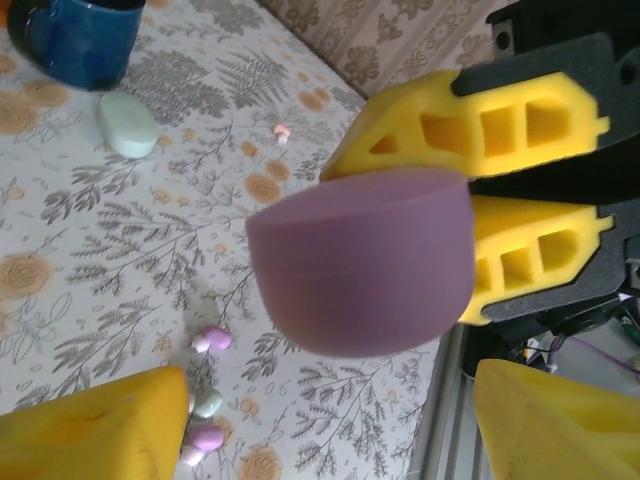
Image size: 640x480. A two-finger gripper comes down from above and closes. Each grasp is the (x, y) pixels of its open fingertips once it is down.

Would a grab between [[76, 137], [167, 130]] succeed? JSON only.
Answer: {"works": true}

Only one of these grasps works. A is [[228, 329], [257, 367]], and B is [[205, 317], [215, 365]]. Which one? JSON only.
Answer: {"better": "B", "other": "slips"}

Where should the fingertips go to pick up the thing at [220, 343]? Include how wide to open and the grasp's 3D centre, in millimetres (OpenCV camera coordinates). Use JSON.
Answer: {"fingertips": [[207, 316], [212, 366]], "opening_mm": 38, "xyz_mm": [-83, 74, 285]}

